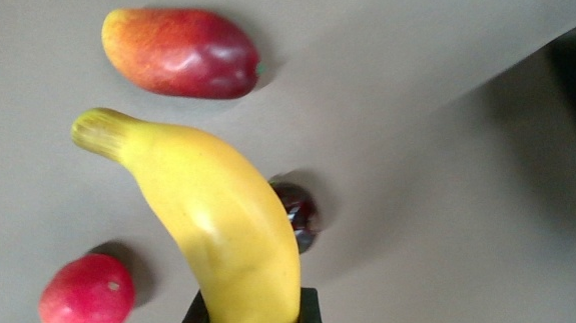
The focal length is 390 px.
- Please work out how wide the red-and-yellow mango-like fruit near x=182, y=52 is. Use a full sentence.
- The width of the red-and-yellow mango-like fruit near x=182, y=52 is 62 mm.
- Compare the small dark fruit near x=298, y=212 with the banana: which one is closer to the camera? Use a full sentence.
- Measured from the camera, the closer of the small dark fruit near x=298, y=212 and the banana is the banana.
- In this picture, how far from the camera is the plain pinkish-red round fruit near x=87, y=296? Use a full sentence.
- The z-distance from the camera to the plain pinkish-red round fruit near x=87, y=296 is 328 mm.
